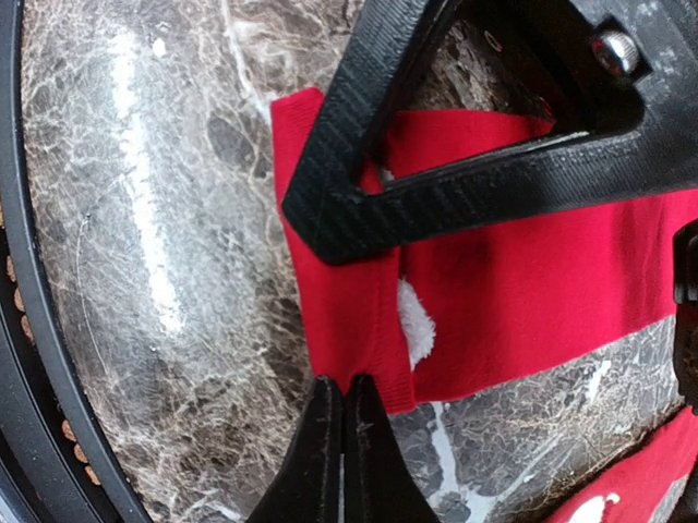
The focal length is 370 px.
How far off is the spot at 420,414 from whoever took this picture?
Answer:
Somewhere near 4.1 inches.
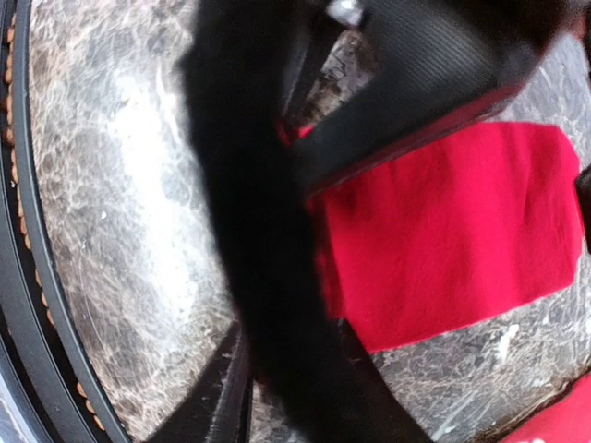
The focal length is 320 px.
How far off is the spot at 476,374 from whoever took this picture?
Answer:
Somewhere near 4.4 inches.
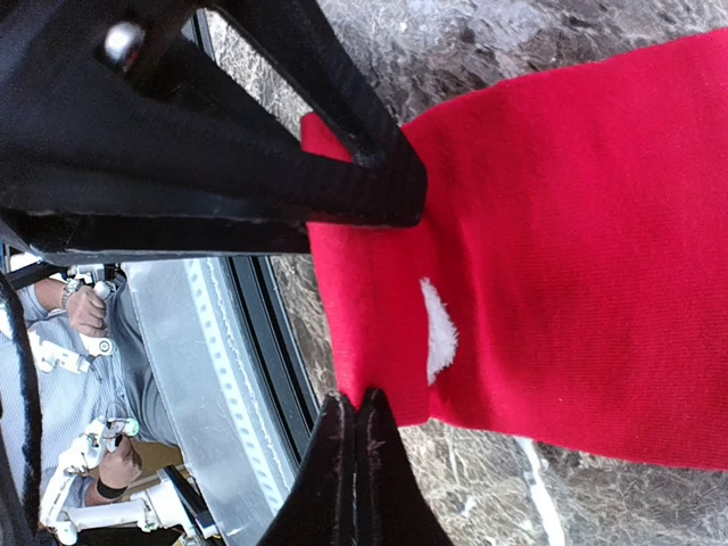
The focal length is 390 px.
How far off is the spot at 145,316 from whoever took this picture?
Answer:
Somewhere near 19.2 inches.
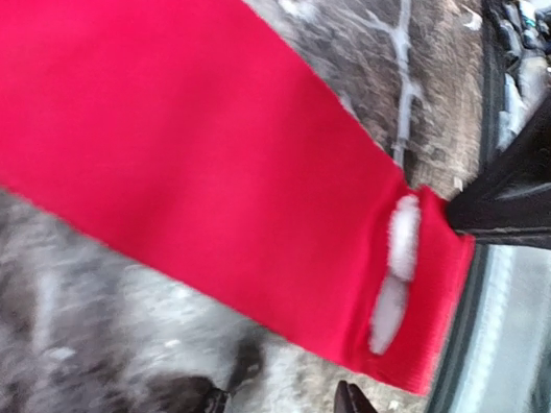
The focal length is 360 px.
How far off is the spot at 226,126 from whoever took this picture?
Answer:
Somewhere near 3.7 inches.
